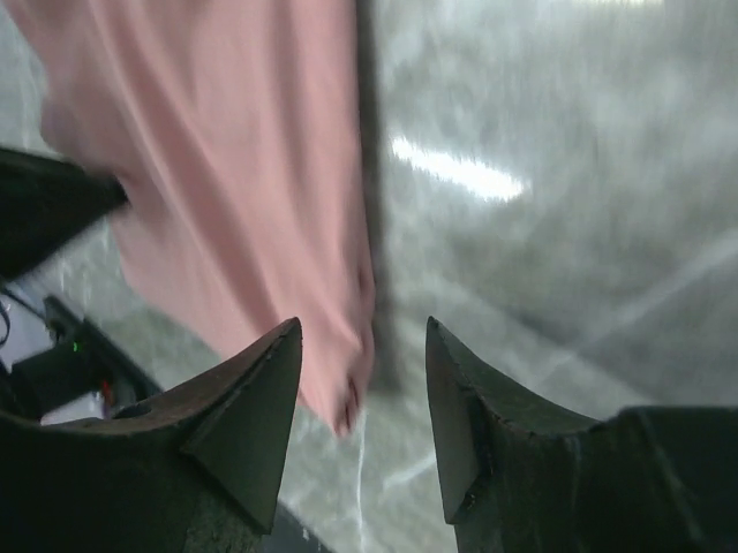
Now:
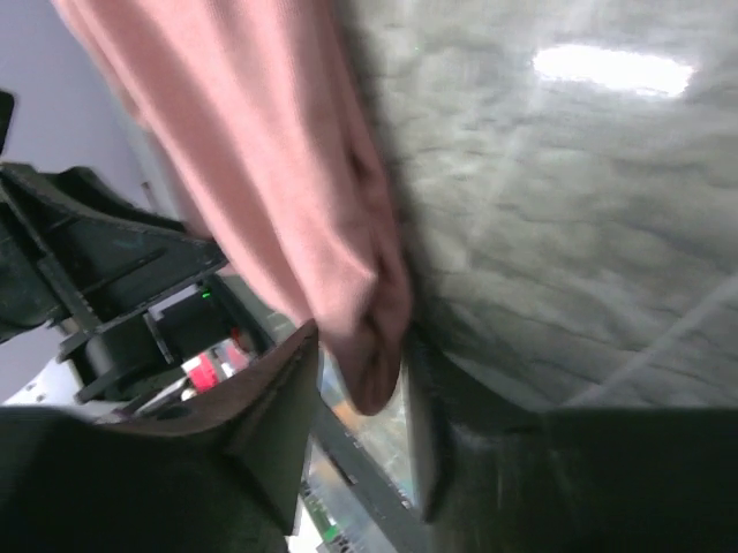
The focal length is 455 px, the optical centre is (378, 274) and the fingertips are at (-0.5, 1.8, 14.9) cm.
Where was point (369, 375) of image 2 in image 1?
[344, 418]
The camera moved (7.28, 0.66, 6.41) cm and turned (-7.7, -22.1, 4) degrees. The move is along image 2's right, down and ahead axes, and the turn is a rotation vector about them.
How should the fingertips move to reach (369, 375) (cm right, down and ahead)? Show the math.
In image 1: (344, 418)
Lens distortion: small
With the camera's turn undone = (344, 418) rotated by (7.7, 22.1, -4) degrees = (531, 354)
Parallax in x = 531 - 369 = 162 px
Pixels from centre = 531 - 378 = 153 px
Depth = (focal length · move right - pixels from centre · move ahead) / parallax = (455 · 7.28 - 153 · 6.41) / 162 = (3312.4 - 980.73) / 162 = 2331.67 / 162 = 14.4 cm
Right of the camera = (x - centre x) · depth / focal length = (369 - 378) · 14.4 / 455 = -0.3 cm
Down from the camera = (y - centre y) · depth / focal length = (375 - 274) · 14.4 / 455 = 3.2 cm
From the fingertips = (right, down, depth) - fingertips = (-0.3, 3.2, 14.4) - (-0.5, 1.8, 14.9) = (0.2, 1.4, -0.5) cm
Between the fingers? yes
